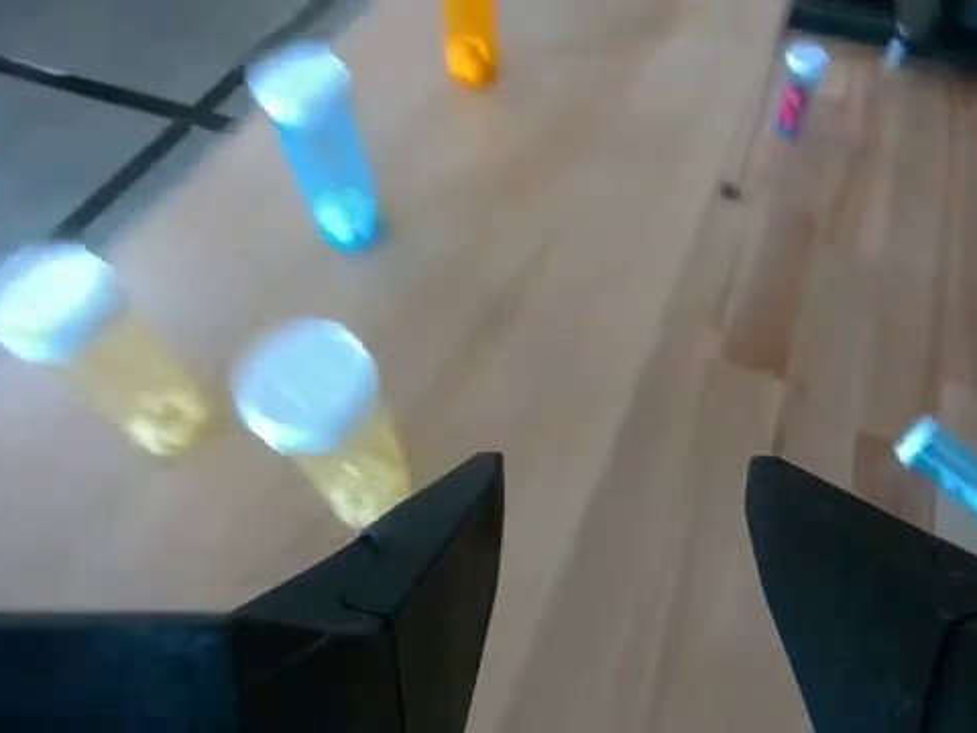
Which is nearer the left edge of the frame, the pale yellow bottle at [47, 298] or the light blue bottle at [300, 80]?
The pale yellow bottle.

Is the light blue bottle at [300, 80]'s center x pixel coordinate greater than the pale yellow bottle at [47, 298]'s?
Yes.

